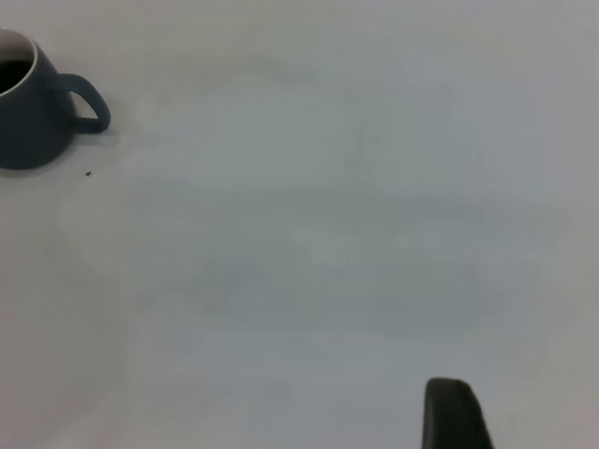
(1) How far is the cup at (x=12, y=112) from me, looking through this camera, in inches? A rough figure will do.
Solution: 20 in.
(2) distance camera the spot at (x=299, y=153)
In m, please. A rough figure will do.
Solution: 0.59 m.
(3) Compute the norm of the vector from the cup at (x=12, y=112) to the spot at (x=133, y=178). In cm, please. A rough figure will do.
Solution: 11 cm.
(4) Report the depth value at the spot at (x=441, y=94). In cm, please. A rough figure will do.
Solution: 62 cm.
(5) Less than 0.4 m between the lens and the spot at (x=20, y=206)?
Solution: No.
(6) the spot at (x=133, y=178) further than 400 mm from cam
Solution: Yes.
